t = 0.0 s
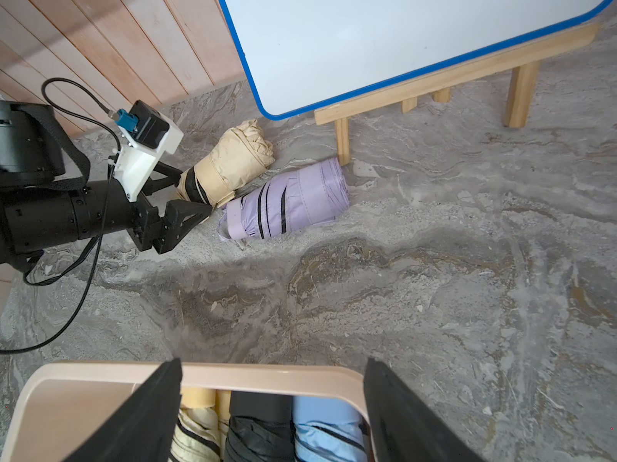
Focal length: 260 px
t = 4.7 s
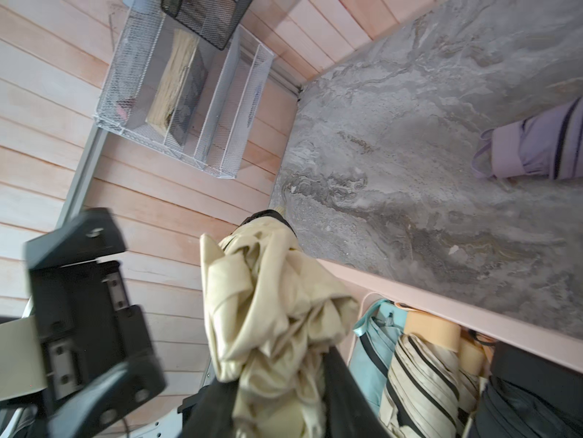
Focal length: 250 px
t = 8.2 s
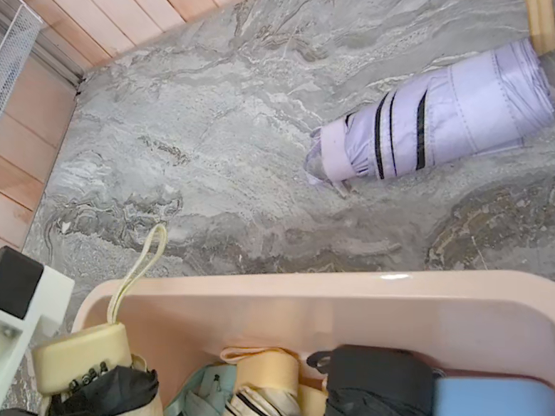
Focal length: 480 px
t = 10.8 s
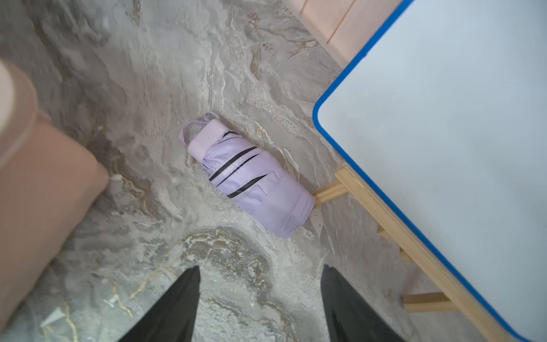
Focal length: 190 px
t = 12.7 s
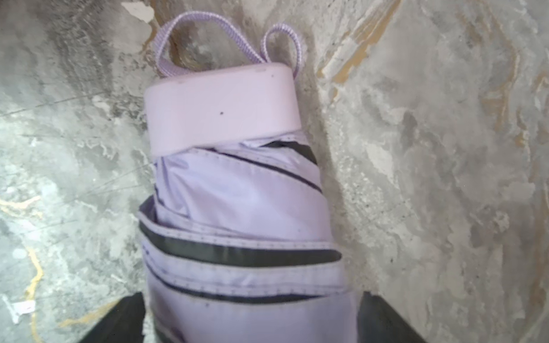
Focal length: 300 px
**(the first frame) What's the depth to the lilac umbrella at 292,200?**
30.7 cm

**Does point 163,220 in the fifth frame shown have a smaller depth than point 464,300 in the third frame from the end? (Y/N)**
Y

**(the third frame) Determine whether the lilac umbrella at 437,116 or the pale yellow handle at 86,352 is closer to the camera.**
the pale yellow handle

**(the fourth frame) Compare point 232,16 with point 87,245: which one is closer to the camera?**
point 87,245

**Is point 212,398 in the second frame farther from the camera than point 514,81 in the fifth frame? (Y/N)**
N

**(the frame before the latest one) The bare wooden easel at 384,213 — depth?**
18.4 cm

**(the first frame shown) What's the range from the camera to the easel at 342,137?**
31.8 cm

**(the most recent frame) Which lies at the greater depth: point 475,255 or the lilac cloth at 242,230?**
point 475,255

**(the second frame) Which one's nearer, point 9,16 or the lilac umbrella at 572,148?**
the lilac umbrella at 572,148

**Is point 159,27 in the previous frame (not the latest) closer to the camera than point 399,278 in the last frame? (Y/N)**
N

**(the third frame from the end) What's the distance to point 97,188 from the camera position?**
66.1 cm

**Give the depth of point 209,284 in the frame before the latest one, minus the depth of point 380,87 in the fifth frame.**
8.4 cm

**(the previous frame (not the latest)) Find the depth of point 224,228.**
23.4 cm

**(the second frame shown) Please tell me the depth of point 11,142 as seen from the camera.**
47.2 cm

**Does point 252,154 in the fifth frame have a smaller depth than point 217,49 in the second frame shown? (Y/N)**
Y

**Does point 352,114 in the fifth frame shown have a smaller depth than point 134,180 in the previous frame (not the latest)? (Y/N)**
Y

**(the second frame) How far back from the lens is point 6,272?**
48.4 cm

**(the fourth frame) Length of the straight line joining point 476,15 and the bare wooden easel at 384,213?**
14.4 cm

